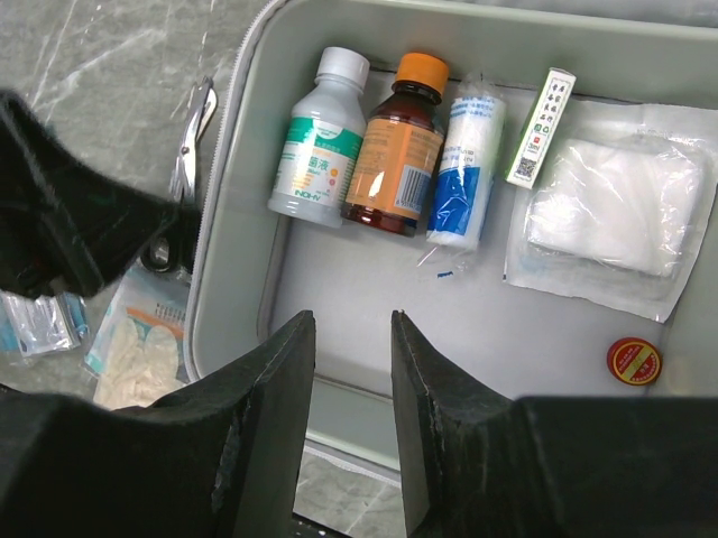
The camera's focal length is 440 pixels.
State the lateral offset of the white bottle at 328,128 with respect to the gripper tips. Round it.

2 centimeters left to line up with the white bottle at 328,128.

Tell me whether the jaws would still fall short of the white bottle at 328,128 once pushed 20 centimeters along their axis. Return a boolean.

False

